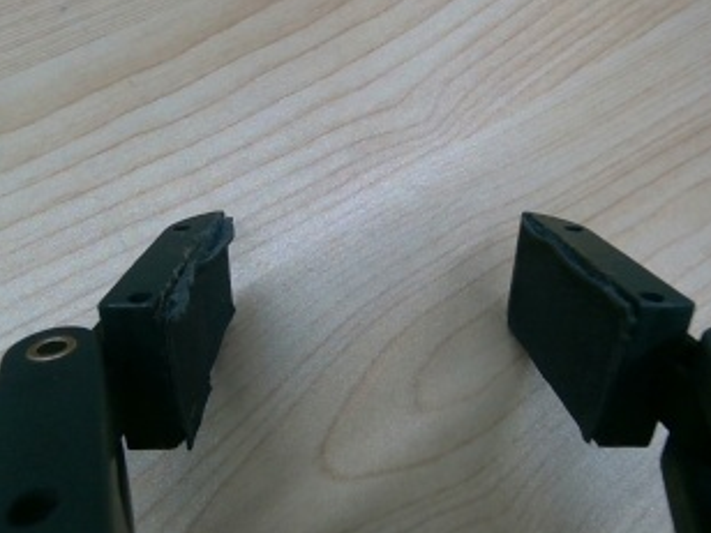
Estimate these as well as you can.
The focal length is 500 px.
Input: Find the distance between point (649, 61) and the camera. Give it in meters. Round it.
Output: The range from the camera to point (649, 61) is 0.14 m.
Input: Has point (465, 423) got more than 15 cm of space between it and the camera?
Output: no
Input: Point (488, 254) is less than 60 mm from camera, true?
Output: no
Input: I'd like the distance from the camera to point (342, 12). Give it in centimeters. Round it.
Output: Looking through the camera, point (342, 12) is about 15 cm away.
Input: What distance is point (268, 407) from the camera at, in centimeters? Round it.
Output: Point (268, 407) lies at roughly 10 cm from the camera.
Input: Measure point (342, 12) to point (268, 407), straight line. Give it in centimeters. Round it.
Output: Point (342, 12) and point (268, 407) sit about 11 cm from each other.
